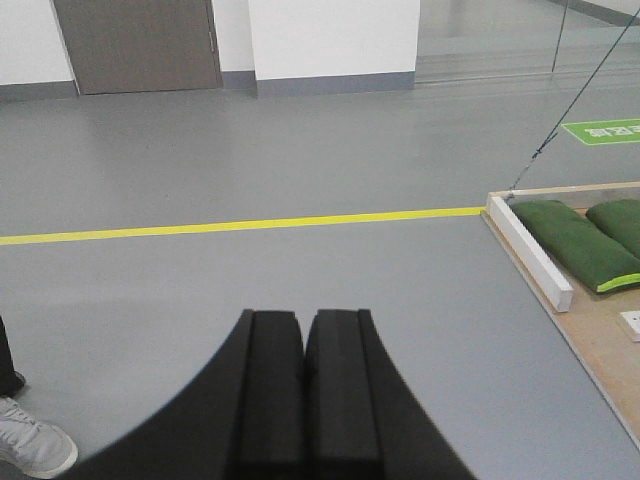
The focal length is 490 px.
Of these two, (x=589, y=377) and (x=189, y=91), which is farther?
(x=189, y=91)

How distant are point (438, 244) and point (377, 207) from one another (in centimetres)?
30.3

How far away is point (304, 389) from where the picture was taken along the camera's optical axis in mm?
103

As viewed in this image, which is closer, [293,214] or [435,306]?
[435,306]

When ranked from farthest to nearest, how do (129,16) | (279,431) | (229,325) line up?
(129,16) → (229,325) → (279,431)

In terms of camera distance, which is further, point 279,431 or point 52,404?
point 52,404

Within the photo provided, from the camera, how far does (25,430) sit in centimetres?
102.0

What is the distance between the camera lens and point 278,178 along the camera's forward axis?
82.10 inches

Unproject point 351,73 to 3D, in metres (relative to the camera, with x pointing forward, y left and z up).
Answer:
(2.915, -0.255, 0.849)

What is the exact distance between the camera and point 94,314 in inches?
56.08

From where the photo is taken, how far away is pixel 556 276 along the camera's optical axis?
1.323 meters

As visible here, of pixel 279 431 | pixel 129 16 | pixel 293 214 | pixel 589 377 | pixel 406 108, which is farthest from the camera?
pixel 129 16

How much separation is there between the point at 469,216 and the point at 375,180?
423mm

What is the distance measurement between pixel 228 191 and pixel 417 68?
65.70 inches

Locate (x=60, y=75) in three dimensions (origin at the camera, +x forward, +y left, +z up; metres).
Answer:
(3.085, 1.531, 0.881)

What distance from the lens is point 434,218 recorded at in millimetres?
1761

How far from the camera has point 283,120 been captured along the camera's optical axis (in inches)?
103.88

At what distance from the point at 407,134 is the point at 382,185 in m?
0.526

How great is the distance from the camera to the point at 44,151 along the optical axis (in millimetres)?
2447

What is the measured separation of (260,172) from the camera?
2.140 meters

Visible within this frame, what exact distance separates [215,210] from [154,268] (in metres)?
0.381

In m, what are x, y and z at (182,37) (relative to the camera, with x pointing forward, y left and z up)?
(3.004, 0.758, 1.089)

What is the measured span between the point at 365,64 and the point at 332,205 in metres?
1.344
